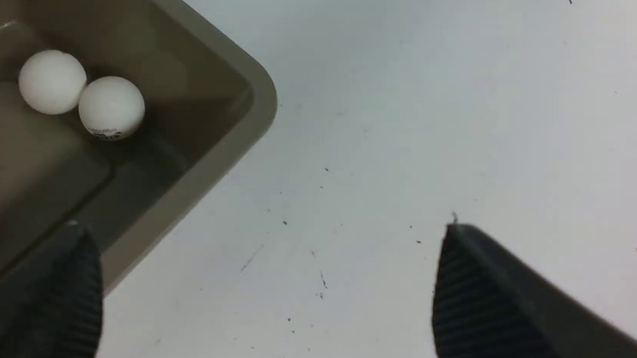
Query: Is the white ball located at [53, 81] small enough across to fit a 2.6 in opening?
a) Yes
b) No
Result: a)
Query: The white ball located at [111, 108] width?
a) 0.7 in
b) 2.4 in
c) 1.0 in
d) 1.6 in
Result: d)
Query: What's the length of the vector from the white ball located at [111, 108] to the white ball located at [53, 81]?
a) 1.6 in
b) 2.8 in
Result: a)
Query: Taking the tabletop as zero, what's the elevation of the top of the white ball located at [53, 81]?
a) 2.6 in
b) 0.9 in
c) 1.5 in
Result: c)
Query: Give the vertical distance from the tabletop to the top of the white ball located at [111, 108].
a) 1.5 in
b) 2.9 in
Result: a)
